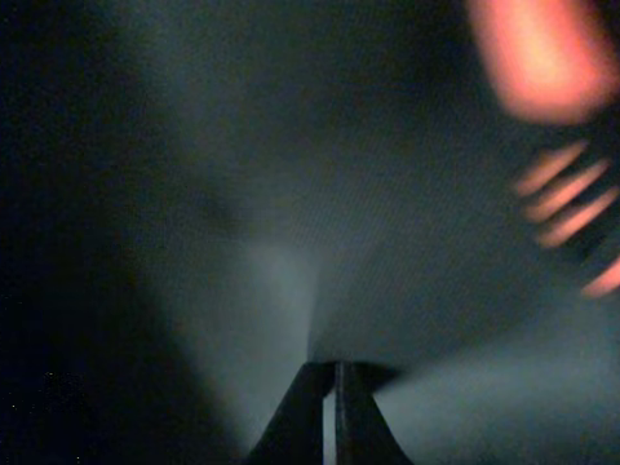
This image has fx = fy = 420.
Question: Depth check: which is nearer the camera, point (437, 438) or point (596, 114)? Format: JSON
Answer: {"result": "point (596, 114)"}

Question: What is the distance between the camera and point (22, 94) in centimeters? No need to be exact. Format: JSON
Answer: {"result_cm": 9}

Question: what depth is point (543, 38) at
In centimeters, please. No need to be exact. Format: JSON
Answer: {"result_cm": 7}

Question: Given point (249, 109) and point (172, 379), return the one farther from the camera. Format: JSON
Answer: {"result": "point (172, 379)"}

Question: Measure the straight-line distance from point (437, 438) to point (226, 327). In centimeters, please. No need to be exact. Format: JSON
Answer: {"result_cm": 6}

